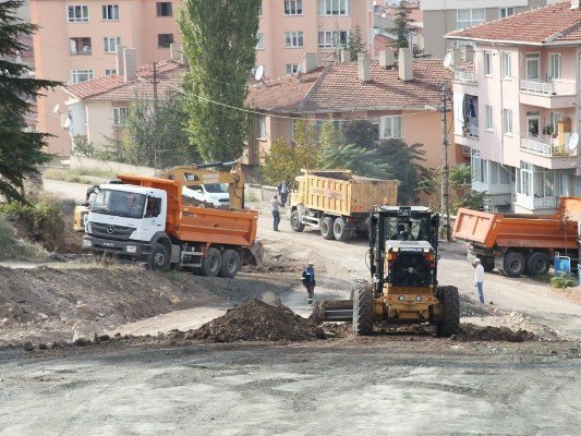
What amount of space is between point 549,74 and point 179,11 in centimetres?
2106

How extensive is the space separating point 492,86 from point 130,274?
29.3 metres

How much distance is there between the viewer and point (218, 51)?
211ft

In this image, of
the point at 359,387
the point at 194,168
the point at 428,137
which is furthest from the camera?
the point at 428,137

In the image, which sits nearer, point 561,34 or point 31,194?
point 31,194

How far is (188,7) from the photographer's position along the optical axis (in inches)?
2531

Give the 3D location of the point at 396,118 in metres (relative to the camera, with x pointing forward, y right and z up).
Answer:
(64.79, 5.45, 5.14)

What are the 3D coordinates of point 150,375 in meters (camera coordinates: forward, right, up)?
(18.46, -2.05, -2.31)

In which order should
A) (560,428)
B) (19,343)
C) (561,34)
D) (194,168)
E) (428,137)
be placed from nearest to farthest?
1. (560,428)
2. (19,343)
3. (194,168)
4. (561,34)
5. (428,137)

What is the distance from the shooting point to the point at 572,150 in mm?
51469

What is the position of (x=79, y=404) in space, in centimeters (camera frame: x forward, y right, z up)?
(1631, -274, -242)

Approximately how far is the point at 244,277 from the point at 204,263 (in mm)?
2037

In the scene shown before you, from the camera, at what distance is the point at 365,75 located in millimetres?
66610

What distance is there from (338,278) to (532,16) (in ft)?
76.0

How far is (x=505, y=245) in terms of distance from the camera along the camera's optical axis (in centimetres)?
4084

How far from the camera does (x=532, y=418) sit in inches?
602

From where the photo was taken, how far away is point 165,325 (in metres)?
29.0

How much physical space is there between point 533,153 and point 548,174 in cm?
135

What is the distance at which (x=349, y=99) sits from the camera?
65.1 m

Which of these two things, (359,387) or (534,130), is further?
(534,130)

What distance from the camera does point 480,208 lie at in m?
53.3

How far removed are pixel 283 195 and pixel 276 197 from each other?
21.5ft

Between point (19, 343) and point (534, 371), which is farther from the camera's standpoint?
point (19, 343)
